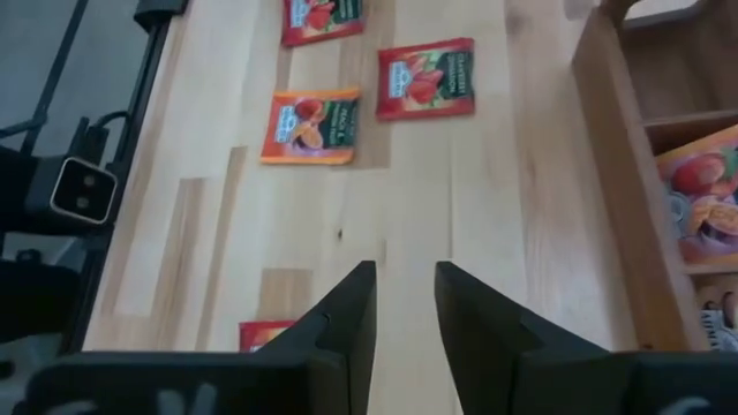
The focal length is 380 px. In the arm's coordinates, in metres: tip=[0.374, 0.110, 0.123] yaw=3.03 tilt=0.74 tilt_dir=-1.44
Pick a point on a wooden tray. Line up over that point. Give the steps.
Wooden tray: pixel (654, 65)
Spot straight below the gripper: (434, 314)
Offset right in the image ≈ 0.154 m
Offset up in the image ≈ 0.156 m
Image right, in the arm's axes = (cos(yaw), sin(yaw)) = (cos(3.03), sin(3.03)) = (-0.994, 0.111)
Image up, in the arm's axes = (-sin(yaw), cos(yaw)) = (-0.111, -0.994)
Move = offset right · image right + offset up · image up = 0.154 · (-0.994, 0.111) + 0.156 · (-0.111, -0.994) = (-0.170, -0.138) m
Goal = tip + move = (0.374, 0.110) + (-0.170, -0.138) = (0.204, -0.028) m
Distance to move = √((-0.170)² + (-0.138)²) = 0.219 m
Lined up before moving (within 0.02 m)? 0.219 ≥ 0.02, so no
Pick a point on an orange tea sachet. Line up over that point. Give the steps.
Orange tea sachet: pixel (314, 117)
Spot straight below the gripper: (434, 314)
Offset right in the image ≈ -0.085 m
Offset up in the image ≈ 0.151 m
Image right, in the arm's axes = (cos(yaw), sin(yaw)) = (cos(3.03), sin(3.03)) = (-0.994, 0.111)
Image up, in the arm's axes = (-sin(yaw), cos(yaw)) = (-0.111, -0.994)
Move = offset right · image right + offset up · image up = -0.085 · (-0.994, 0.111) + 0.151 · (-0.111, -0.994) = (0.068, -0.160) m
Goal = tip + move = (0.374, 0.110) + (0.068, -0.160) = (0.442, -0.050) m
Distance to move = √(0.068² + (-0.160)²) = 0.174 m
Lined up before moving (within 0.02 m)? 0.174 ≥ 0.02, so no
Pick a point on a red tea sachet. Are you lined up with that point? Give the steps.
Red tea sachet: pixel (427, 90)
Spot straight below the gripper: (434, 314)
Offset right in the image ≈ 0.004 m
Offset up in the image ≈ 0.160 m
Image right, in the arm's axes = (cos(yaw), sin(yaw)) = (cos(3.03), sin(3.03)) = (-0.994, 0.111)
Image up, in the arm's axes = (-sin(yaw), cos(yaw)) = (-0.111, -0.994)
Move = offset right · image right + offset up · image up = 0.004 · (-0.994, 0.111) + 0.160 · (-0.111, -0.994) = (-0.022, -0.159) m
Goal = tip + move = (0.374, 0.110) + (-0.022, -0.159) = (0.352, -0.049) m
Distance to move = √((-0.022)² + (-0.159)²) = 0.161 m
Lined up (within 0.02 m)? 0.161 ≥ 0.02, so no
